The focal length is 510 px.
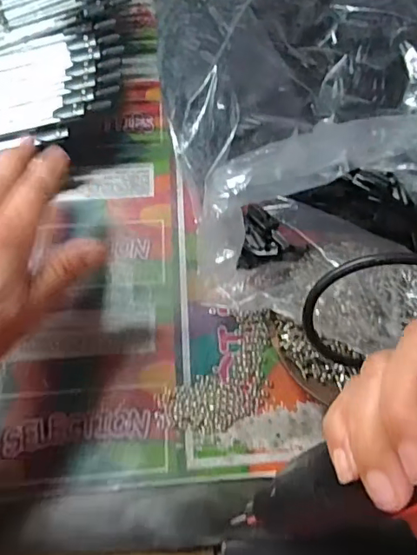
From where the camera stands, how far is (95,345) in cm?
32.8

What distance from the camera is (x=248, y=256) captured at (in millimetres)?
341

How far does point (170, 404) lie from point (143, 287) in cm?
7.8

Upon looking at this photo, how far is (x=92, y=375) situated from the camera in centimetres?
32.0

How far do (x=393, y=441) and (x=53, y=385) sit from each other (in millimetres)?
211

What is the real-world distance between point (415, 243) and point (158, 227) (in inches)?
6.99

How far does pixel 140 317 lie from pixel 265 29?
232mm

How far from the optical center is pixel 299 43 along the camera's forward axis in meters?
0.378

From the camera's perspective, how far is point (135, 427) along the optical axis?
0.306 meters

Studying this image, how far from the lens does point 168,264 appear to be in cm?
34.8

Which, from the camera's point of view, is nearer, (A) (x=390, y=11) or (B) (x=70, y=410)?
(B) (x=70, y=410)

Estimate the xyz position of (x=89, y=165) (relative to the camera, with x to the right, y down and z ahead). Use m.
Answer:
(-0.089, -0.085, 0.380)

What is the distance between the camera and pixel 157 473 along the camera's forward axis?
0.294m

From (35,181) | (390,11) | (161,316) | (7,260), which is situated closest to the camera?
(7,260)

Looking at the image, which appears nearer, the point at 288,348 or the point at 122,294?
the point at 288,348

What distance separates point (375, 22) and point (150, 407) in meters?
0.329

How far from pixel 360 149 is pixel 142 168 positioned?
164 millimetres

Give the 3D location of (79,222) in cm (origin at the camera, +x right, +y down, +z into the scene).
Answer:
(-9.2, -4.0, 36.5)

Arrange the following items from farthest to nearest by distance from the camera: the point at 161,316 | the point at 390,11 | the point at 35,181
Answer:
the point at 390,11 > the point at 161,316 > the point at 35,181

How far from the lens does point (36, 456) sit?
0.985ft

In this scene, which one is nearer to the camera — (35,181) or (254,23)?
(35,181)

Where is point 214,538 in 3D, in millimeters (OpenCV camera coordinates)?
(4, 135, 280)

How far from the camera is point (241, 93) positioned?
12.15 inches
